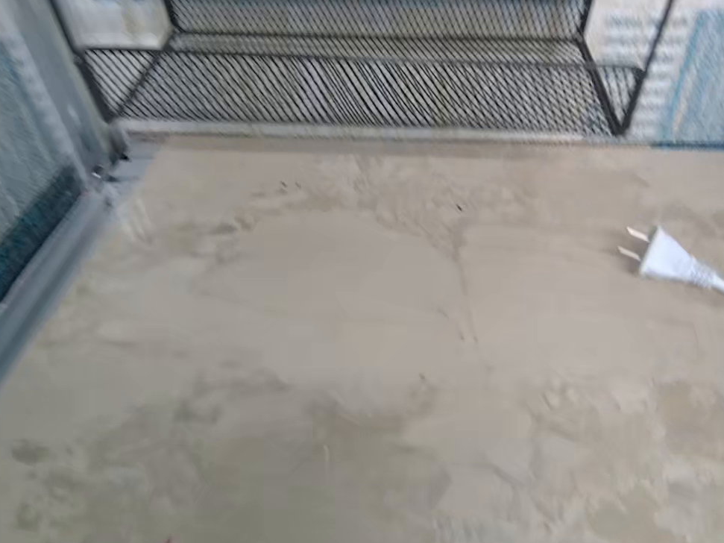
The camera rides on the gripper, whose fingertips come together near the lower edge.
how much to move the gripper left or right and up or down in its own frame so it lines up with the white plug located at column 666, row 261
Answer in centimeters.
15.6 centimeters right / 6.3 centimeters down
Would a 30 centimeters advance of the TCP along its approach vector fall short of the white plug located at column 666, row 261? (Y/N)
N
